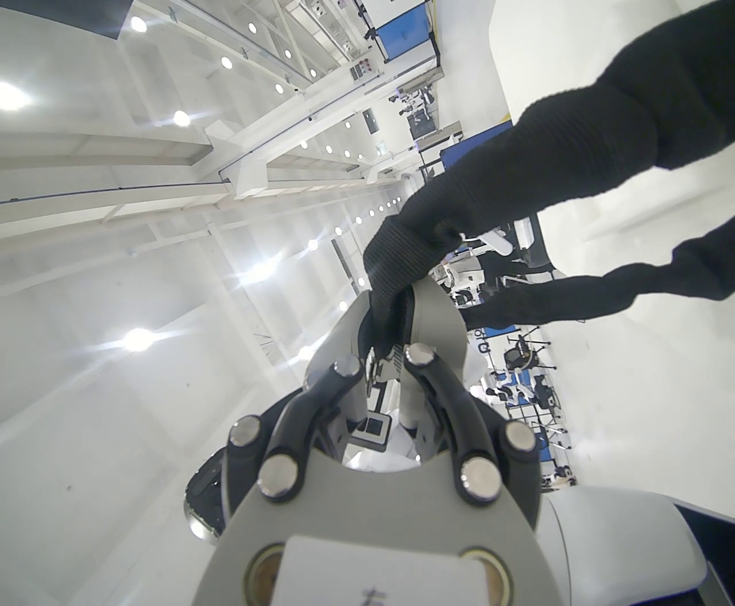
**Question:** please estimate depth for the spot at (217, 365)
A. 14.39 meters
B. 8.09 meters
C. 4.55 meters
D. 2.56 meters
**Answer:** C

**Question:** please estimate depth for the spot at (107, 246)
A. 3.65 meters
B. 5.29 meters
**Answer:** A

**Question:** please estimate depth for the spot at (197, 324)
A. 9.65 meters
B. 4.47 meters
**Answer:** B

